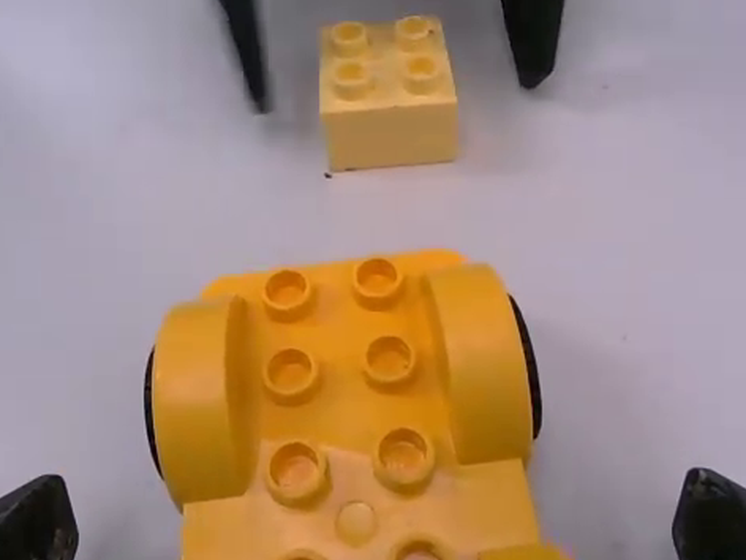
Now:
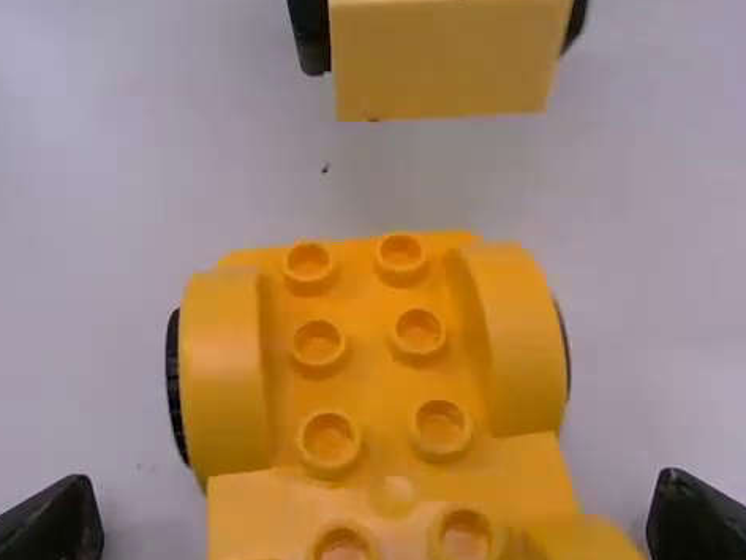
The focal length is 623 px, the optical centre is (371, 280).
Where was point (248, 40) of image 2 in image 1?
hidden
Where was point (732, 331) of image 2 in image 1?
[744, 329]
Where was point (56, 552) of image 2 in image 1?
on the gripper
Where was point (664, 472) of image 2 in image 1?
on the gripper
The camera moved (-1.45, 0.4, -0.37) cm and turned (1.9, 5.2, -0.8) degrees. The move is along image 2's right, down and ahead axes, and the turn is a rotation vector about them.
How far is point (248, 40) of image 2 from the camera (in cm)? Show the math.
In image 1: hidden, so can't triangulate
Depth by eye ~ 19.1 cm
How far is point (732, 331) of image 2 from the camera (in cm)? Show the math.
In image 1: (744, 329)
Lens distortion: small
Without the rotation = (744, 329) rotated by (-1.9, -5.2, 0.8) degrees = (671, 352)
Disparity in x = 671 - 732 = -61 px
Pixels from centre = 671 - 371 = 300 px
Depth = (focal length * move right - pixels from centre * move ahead) / disparity = (623 * (-1.45) - 300 * (-0.37)) / (-61) = (-903.35 - (-111)) / (-61) = -792.35 / (-61) = 13.0 cm
